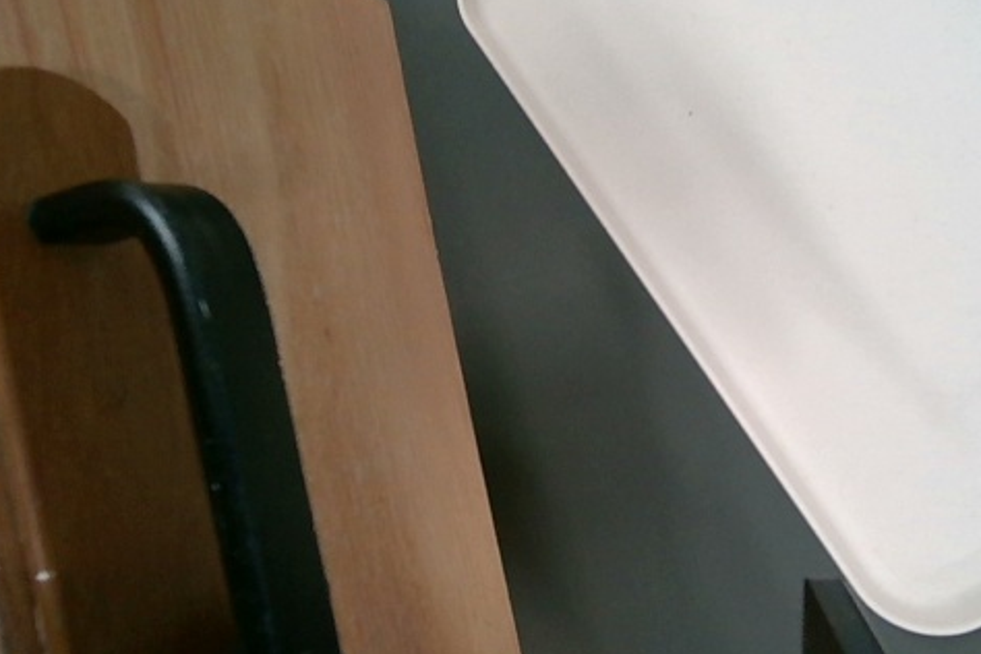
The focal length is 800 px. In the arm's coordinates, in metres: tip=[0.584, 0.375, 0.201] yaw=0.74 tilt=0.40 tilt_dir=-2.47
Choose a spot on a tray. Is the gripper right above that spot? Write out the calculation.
Tray: pixel (901, 96)
Where the gripper would land: (781, 389)
Gap right in the picture: about 0.048 m
Gap up in the picture: about 0.124 m
Picture right, in the arm's axes = (cos(yaw), sin(yaw)) = (cos(0.74), sin(0.74)) = (0.738, 0.674)
Picture up, in the arm's axes = (-sin(yaw), cos(yaw)) = (-0.674, 0.738)
Move = gap right * picture right + gap up * picture up = 0.048 * (0.738, 0.674) + 0.124 * (-0.674, 0.738) = (-0.048, 0.124) m
Target = tip + move = (0.584, 0.375) + (-0.048, 0.124) = (0.536, 0.499) m
Length of the move = sqrt((-0.048)^2 + 0.124^2) = 0.133 m
Lined up (within 0.02 m)? 0.133 >= 0.02, so no
